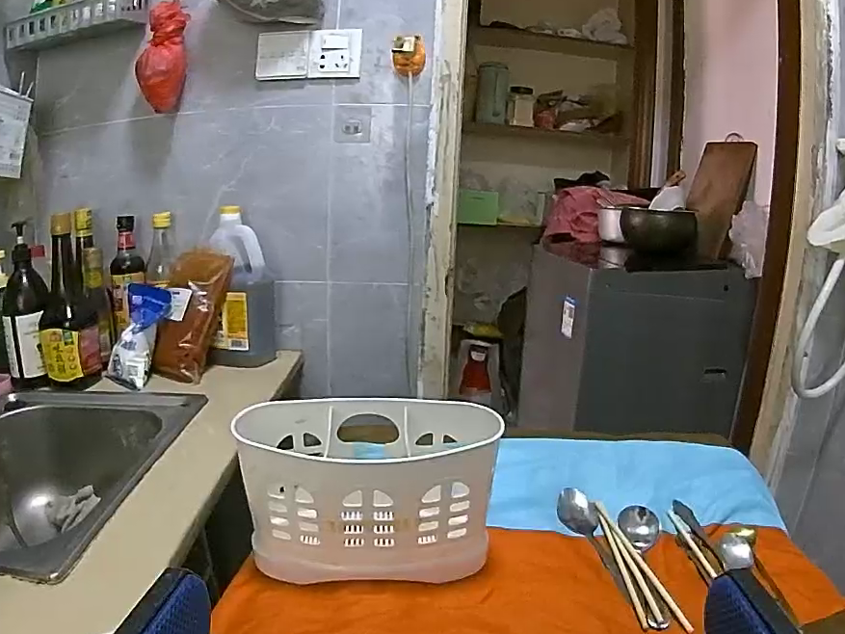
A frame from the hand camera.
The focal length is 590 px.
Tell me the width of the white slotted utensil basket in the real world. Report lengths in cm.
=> 17.7 cm
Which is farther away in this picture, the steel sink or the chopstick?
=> the steel sink
